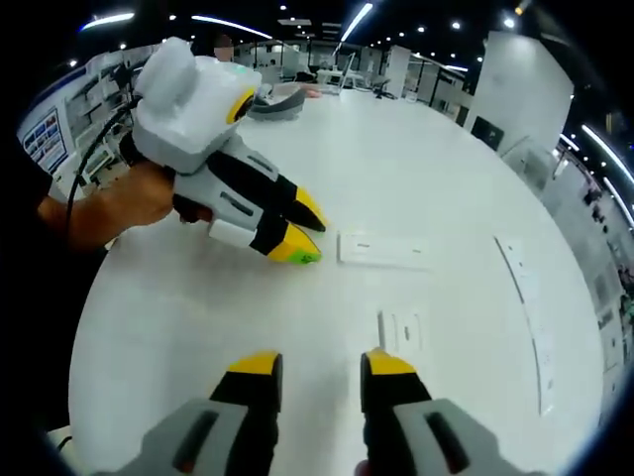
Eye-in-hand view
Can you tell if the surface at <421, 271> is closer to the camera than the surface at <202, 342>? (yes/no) no
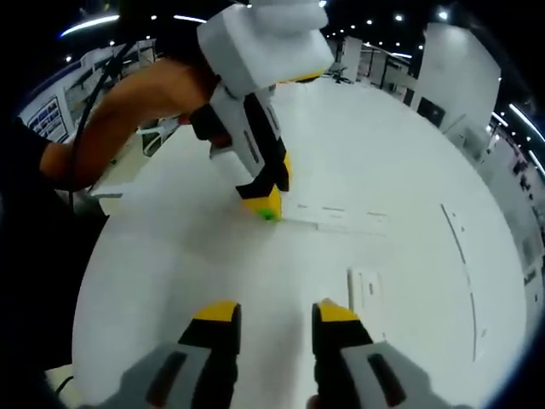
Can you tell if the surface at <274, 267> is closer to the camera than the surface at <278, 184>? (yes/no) yes
